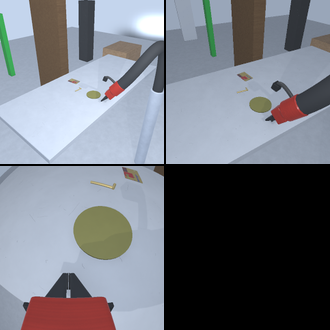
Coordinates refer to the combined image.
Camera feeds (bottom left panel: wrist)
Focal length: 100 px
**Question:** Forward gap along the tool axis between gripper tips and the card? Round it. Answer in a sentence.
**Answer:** The remaining forward travel before the fingers are even with the card is 14 centimetres.

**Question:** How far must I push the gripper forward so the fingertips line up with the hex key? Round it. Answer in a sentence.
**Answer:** In the pointing direction, the distance still to close between the jaws and the hex key is 11 centimetres.

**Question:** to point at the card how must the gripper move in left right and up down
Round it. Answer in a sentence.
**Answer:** You point straight at the card after moving 18 centimetres right and 22 centimetres up.

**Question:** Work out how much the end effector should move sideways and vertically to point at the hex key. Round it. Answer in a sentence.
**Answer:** Relative to where the gripper currently aims, the hex key lies 8 centimetres right and 15 centimetres up.

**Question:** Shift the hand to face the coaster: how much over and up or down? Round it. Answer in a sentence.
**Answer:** Lining the jaws up with the coaster requires a translation of 5 centimetres right and 5 centimetres up.

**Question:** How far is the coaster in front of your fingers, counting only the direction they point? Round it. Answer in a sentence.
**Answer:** The gripper's remaining advance to be level with the coaster is 3 centimetres.

